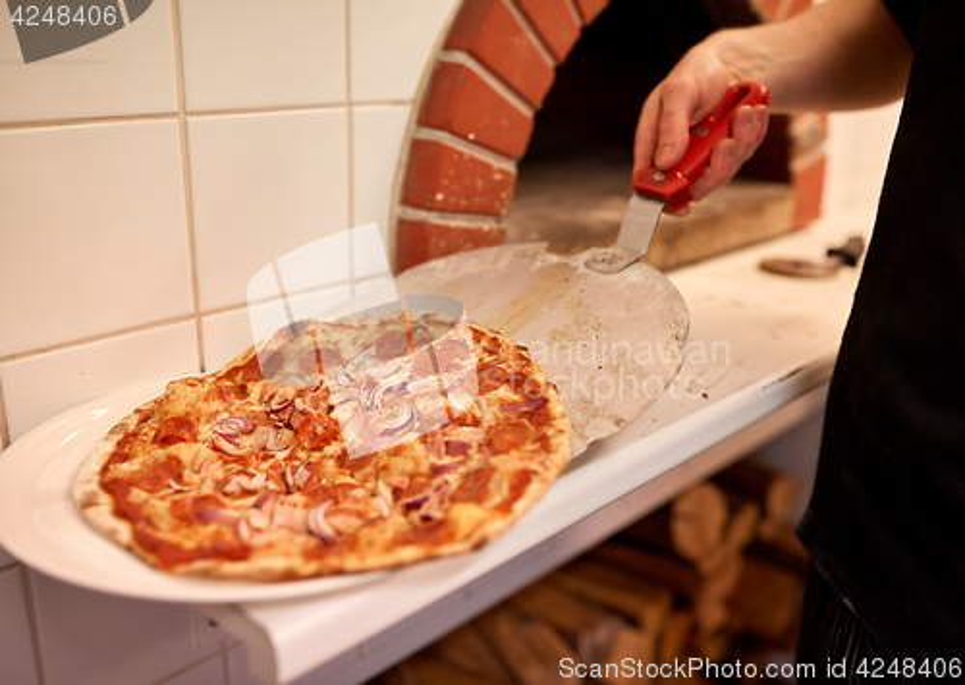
<question>The metal pizza peel vs the pizza @ 332,452: is the first one nearer the camera?</question>
<answer>No.</answer>
<question>Judging from the image, how far is the metal pizza peel @ 593,296 from the red brick @ 475,110? (in millimetres)</question>
<answer>218 mm.</answer>
<question>Could you estimate how far pixel 116,369 is from the camera? (in millimetres)</question>
<answer>700 mm.</answer>
<question>The red brick @ 475,110 is how far from the camera? (in millimetres)</question>
<answer>833 mm.</answer>
<question>For this image, determine the depth of pixel 649,327. (in millimetres)</question>
<answer>685 mm.</answer>
<question>Estimate how far from the lens pixel 904,151 is. (in millimetres)</question>
<answer>679 mm.</answer>
<question>distance pixel 118,303 and the pizza @ 332,452
(in millimetres)</question>
<answer>207 mm.</answer>
<question>Checking: how far is pixel 116,369 from pixel 649,327? (in millimetres)</question>
<answer>388 mm.</answer>
